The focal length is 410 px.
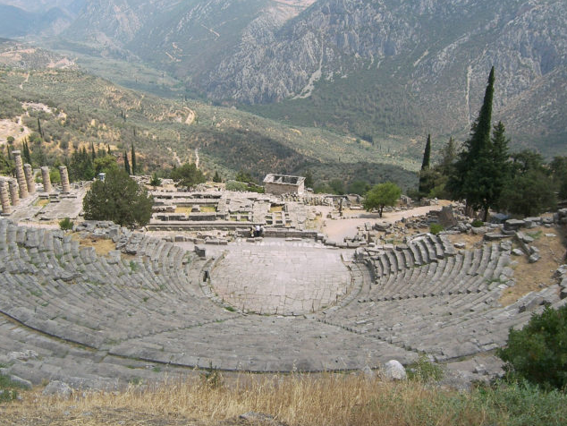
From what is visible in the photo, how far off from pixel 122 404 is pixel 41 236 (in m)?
12.2

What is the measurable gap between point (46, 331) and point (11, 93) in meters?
84.0

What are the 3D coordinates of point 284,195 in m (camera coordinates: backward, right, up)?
(-40.37, 0.07, 1.69)

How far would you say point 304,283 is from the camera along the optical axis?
2057cm

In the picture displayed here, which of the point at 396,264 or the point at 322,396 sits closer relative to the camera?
the point at 322,396

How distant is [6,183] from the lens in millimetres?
31505

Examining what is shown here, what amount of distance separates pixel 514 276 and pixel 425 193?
94.4 feet

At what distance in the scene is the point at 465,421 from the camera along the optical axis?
580 centimetres

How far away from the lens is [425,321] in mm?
14042

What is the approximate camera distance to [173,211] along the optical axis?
101 ft

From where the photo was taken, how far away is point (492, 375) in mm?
9208

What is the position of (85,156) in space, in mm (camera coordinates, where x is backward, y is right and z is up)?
(-53326, -26474, 7561)

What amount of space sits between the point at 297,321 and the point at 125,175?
15.3 meters

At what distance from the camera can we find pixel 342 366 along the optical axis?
999cm

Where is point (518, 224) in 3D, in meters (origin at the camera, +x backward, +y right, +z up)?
(-20.57, 11.28, -0.55)

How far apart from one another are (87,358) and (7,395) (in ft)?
9.94

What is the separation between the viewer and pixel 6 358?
28.0ft

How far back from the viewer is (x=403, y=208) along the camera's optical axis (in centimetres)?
3826

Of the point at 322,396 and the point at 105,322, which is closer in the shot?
the point at 322,396

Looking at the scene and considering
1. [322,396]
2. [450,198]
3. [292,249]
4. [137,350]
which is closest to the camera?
[322,396]

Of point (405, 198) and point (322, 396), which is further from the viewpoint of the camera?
point (405, 198)

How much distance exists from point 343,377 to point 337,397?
1.92 meters

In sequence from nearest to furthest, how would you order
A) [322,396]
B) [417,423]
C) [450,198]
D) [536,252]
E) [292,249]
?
[417,423], [322,396], [536,252], [292,249], [450,198]
